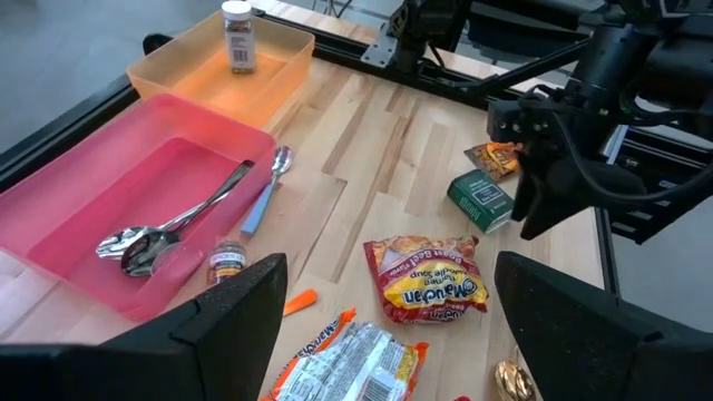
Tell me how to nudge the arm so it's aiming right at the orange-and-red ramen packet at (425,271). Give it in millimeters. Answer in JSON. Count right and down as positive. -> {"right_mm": 60, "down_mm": 146}
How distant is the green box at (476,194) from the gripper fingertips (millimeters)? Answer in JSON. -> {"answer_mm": 408}
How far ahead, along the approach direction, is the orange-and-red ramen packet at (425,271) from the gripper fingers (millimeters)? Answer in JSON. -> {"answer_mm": 246}
